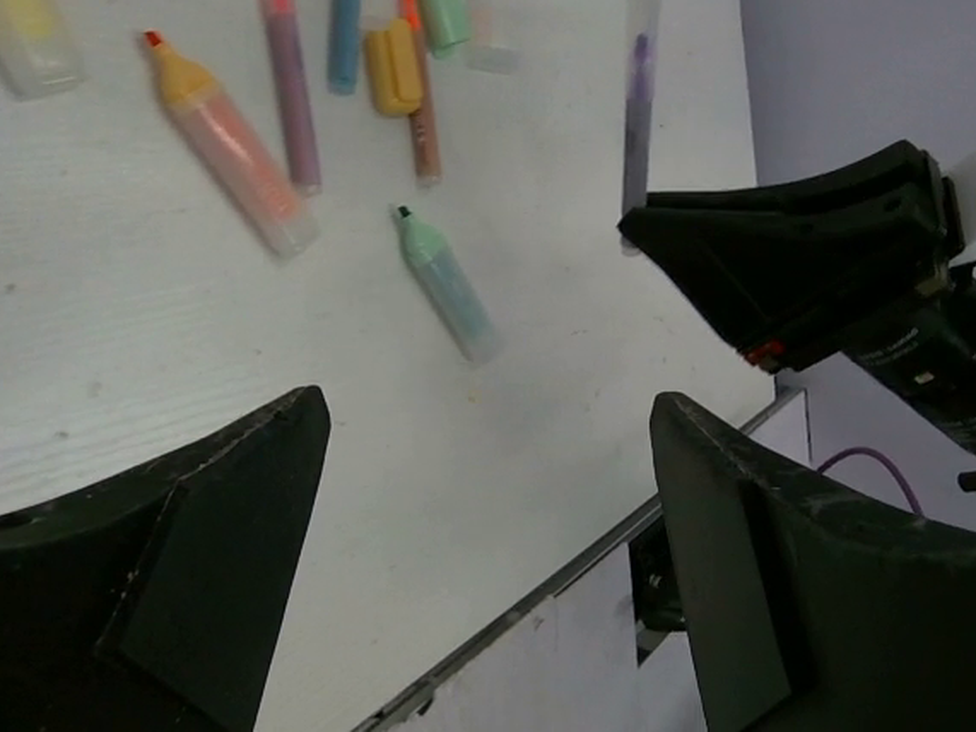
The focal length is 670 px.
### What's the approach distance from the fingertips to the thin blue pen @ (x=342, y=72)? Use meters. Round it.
0.22

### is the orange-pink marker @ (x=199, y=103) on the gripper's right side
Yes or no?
no

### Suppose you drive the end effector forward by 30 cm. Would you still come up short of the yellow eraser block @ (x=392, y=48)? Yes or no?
no

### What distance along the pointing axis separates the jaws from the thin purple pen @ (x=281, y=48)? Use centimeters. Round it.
20

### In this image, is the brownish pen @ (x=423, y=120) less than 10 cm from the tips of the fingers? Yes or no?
no

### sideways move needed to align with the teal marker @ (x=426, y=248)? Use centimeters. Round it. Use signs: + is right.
-4

